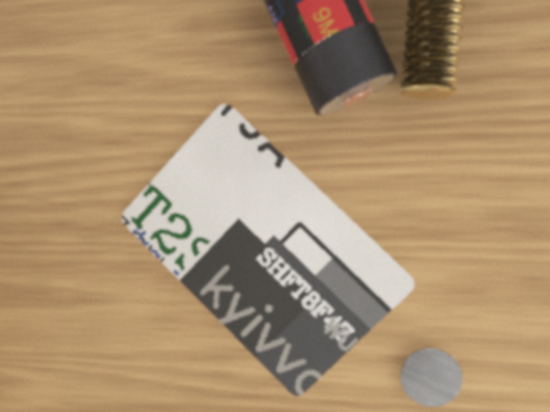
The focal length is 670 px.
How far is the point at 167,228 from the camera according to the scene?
0.224 m

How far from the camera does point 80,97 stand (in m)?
0.230

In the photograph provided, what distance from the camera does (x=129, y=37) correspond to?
22.9 centimetres

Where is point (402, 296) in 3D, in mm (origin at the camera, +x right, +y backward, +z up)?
(40, -214, -29)

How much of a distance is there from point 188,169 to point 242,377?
0.072 m

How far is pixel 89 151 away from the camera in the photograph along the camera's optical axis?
0.229 m

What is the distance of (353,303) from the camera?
216 mm

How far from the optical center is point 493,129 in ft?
0.700

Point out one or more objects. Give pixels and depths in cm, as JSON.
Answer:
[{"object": "coin", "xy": [431, 377], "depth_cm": 21.1}, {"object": "battery", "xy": [321, 16], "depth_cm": 19.5}, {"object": "card", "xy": [266, 250], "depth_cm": 22.0}]

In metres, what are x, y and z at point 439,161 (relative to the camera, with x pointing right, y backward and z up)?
(0.050, -0.215, 0.013)

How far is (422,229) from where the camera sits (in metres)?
0.215

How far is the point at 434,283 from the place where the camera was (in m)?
0.214
